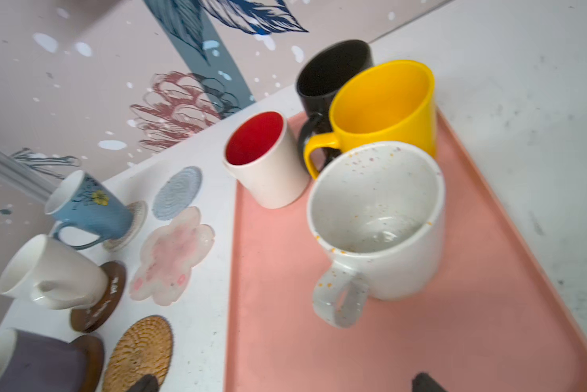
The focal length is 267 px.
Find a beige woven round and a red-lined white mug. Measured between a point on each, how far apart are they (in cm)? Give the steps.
Beige woven round: pixel (136, 219), depth: about 49.8 cm
Red-lined white mug: pixel (268, 165), depth: about 28.5 cm
Offset in the image plane: about 26.3 cm
Depth offset = 49.8 - 28.5 = 21.3 cm
Total distance = sqrt(offset in the image plane^2 + depth offset^2) = sqrt(26.3^2 + 21.3^2) = 33.8 cm
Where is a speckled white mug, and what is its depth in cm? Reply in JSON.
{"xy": [380, 231], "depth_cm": 26.0}
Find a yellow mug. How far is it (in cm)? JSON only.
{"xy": [384, 108], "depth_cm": 25.9}
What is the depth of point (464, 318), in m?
0.202
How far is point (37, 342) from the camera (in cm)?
31.2
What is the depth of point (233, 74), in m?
0.520
